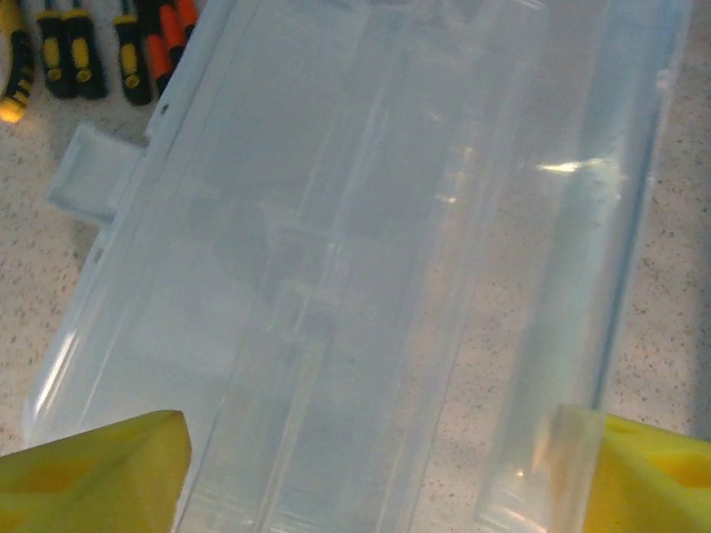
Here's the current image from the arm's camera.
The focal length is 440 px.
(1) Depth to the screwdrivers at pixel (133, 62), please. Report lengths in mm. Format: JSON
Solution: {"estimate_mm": 283}
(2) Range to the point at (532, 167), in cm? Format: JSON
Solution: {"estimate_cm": 32}
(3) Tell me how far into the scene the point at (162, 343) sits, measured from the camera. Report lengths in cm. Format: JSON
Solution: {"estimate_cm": 27}
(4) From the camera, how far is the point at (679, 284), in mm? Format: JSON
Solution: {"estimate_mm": 319}
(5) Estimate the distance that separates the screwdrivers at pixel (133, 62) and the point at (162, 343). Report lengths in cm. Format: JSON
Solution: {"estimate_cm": 18}
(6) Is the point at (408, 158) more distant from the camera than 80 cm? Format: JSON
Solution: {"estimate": false}
